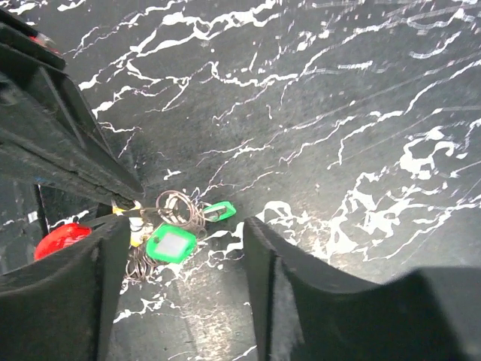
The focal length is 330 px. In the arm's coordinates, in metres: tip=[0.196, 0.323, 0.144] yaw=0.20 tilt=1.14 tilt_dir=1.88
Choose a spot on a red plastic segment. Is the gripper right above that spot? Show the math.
Red plastic segment: at (71, 232)
Going straight down, the gripper lands at: (226, 242)
Error right in the picture ≈ -0.070 m
Error up in the picture ≈ -0.001 m
Picture right, in the arm's axes = (cos(yaw), sin(yaw)) = (cos(0.20), sin(0.20)) = (0.980, 0.199)
Picture up, in the arm's axes = (-sin(yaw), cos(yaw)) = (-0.199, 0.980)
Move = error right · picture right + error up · picture up = -0.070 · (0.980, 0.199) + (-0.001) · (-0.199, 0.980) = (-0.068, -0.015) m
New position = tip + move = (0.196, 0.323) + (-0.068, -0.015) = (0.128, 0.308) m
Distance to move = √((-0.068)² + (-0.015)²) = 0.070 m
Lined up (within 0.02 m)? 0.070 ≥ 0.02, so no
